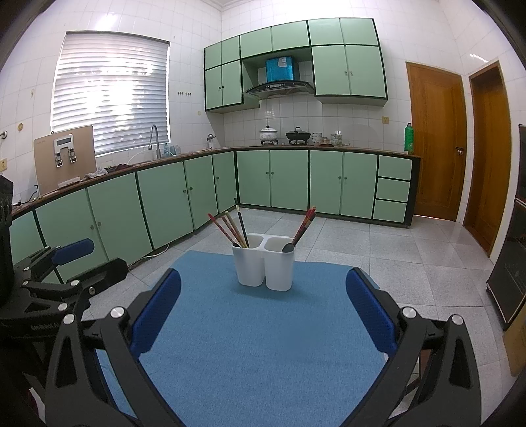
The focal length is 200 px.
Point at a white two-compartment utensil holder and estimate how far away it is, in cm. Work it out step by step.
Pixel: (263, 260)
Edges: (234, 259), (293, 264)
Span in pixels = sqrt((293 - 234)^2 + (264 - 259)^2) = 59 px
Actual span: about 14.2 cm
Depth = focal length * actual span / span in pixels = 200 * 14.2 / 59 = 48.1 cm
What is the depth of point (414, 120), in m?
1.708
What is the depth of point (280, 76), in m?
2.005
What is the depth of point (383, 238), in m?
1.651
